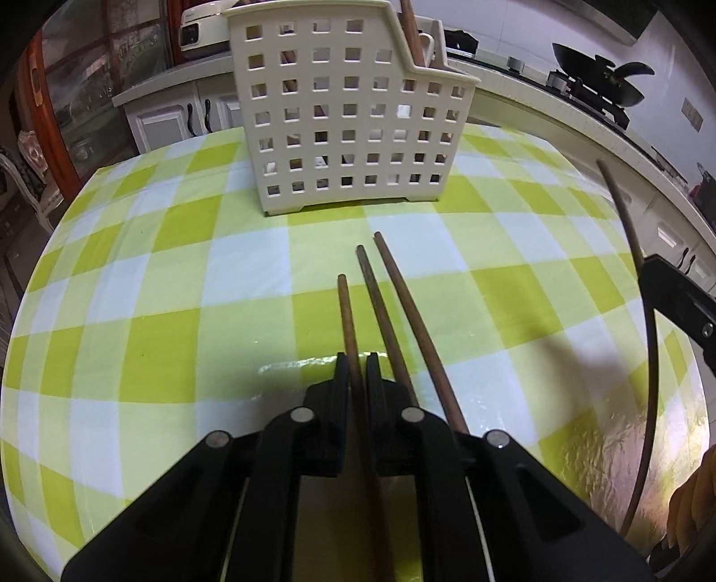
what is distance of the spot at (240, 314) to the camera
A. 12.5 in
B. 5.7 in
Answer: B
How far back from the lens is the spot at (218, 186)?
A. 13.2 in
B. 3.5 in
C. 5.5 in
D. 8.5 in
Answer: D
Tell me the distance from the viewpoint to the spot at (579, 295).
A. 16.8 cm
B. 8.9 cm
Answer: A
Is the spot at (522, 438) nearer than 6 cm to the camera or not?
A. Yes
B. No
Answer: B
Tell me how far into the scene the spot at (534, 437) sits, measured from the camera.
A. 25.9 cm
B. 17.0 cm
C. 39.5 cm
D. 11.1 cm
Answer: D
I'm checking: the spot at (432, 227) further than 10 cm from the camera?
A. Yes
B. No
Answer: A
